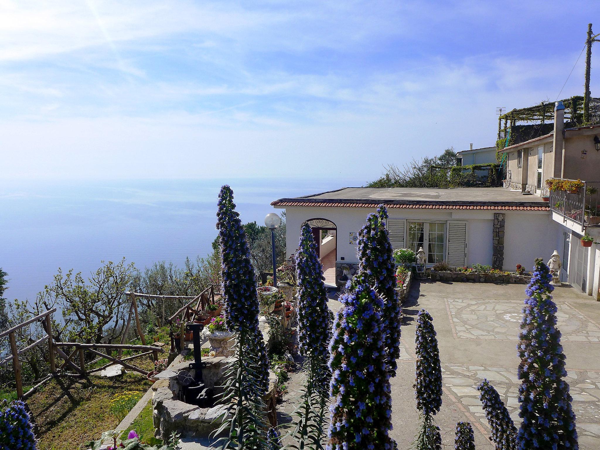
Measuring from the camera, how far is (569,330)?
10336mm

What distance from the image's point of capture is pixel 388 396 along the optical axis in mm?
2293

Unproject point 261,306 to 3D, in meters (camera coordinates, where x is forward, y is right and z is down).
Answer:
(10.89, -1.03, 2.16)

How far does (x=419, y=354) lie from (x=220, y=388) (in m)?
4.21

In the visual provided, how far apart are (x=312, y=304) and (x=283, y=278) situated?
35.2ft

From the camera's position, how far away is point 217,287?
12.5 m

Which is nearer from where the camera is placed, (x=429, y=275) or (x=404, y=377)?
(x=404, y=377)

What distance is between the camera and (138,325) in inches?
417

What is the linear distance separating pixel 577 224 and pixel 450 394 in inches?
327

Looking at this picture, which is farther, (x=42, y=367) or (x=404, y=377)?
(x=42, y=367)

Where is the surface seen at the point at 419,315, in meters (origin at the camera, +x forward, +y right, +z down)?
(3.63, 1.06, 0.80)

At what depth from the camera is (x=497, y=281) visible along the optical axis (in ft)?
50.2

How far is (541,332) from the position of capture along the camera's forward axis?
2863 millimetres

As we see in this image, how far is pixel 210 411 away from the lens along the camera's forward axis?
17.5 feet

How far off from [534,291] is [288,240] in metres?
14.5

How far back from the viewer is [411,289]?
14.7 meters

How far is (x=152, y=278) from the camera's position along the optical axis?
1755 centimetres

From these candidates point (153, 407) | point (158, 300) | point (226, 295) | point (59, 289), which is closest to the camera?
point (226, 295)

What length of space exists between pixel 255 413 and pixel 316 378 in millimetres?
823

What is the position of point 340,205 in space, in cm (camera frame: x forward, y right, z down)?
(1656, 162, -79)

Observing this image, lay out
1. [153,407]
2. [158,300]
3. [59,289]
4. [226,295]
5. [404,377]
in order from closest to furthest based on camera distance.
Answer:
[226,295] → [153,407] → [404,377] → [59,289] → [158,300]

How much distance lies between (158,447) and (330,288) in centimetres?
1130

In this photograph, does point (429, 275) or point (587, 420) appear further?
point (429, 275)
